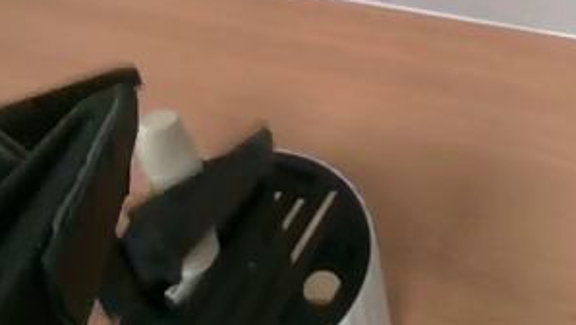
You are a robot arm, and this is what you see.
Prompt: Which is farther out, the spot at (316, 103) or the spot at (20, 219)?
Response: spot at (316, 103)

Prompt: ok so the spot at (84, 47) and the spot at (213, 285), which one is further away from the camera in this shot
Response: spot at (84, 47)

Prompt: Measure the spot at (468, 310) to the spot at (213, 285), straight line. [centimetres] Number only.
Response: 26.3

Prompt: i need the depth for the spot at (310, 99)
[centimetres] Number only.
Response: 72.5

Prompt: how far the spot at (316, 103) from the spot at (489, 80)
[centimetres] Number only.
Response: 19.8

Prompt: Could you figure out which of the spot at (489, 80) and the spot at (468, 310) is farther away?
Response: spot at (489, 80)

